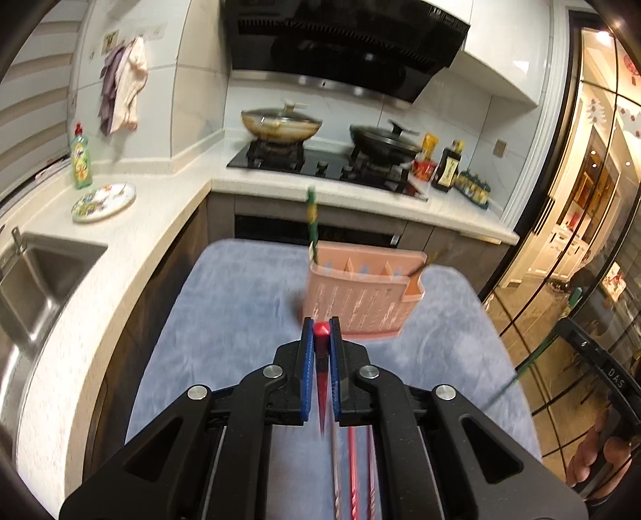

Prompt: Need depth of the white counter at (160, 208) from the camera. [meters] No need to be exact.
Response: 0.49 metres

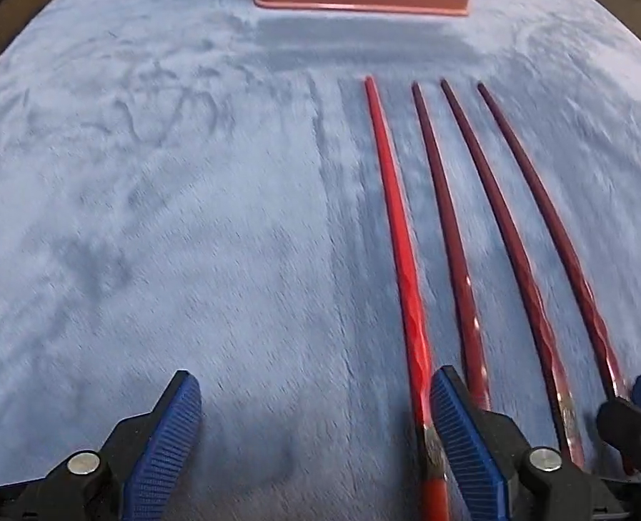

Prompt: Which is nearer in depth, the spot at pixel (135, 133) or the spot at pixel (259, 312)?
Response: The spot at pixel (259, 312)

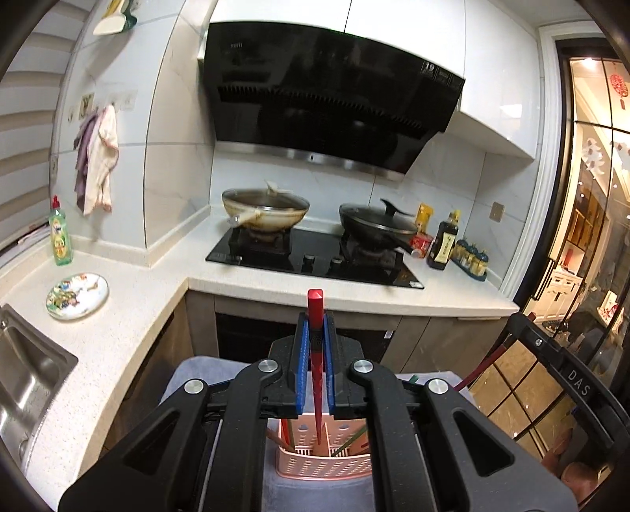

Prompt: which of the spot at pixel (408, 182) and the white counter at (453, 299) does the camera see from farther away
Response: The spot at pixel (408, 182)

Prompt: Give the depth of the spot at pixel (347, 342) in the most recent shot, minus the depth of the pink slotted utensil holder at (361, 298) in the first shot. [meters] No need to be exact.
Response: -0.24 metres

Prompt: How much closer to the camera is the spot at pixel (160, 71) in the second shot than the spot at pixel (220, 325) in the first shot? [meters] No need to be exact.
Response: 0.13 metres

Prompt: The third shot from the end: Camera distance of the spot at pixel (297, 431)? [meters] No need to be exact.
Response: 0.27 metres

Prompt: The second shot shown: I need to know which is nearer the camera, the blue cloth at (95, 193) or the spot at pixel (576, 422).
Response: The spot at pixel (576, 422)

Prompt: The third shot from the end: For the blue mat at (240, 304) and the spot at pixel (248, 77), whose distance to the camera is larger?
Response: The spot at pixel (248, 77)

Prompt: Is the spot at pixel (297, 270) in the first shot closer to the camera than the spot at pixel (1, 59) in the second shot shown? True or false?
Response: False

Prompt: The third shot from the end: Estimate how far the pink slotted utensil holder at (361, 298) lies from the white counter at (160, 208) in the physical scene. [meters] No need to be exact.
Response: 0.50 metres

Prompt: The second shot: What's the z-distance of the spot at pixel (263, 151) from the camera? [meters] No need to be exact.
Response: 0.21 metres

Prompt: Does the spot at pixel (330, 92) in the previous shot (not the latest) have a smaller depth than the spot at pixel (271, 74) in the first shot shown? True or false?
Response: True

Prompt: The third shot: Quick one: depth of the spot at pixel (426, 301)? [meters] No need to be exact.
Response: 0.74 metres

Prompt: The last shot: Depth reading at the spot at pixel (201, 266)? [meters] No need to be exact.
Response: 0.68 metres

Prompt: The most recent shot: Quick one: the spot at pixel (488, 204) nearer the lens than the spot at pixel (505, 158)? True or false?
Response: False

